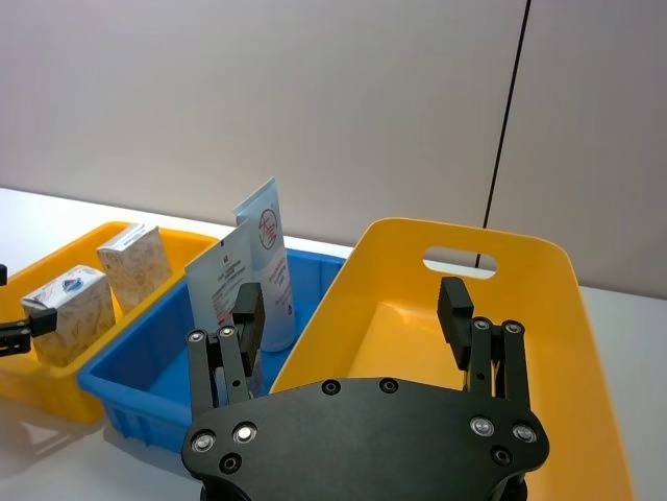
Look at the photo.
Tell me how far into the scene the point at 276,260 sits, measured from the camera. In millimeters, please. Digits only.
397
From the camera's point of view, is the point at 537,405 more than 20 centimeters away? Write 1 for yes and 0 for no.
1
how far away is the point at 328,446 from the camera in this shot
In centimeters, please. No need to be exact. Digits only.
11
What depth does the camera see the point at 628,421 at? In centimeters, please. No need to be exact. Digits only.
37
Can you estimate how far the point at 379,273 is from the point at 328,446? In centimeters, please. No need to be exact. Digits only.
38
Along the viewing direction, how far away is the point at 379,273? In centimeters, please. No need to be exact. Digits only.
48
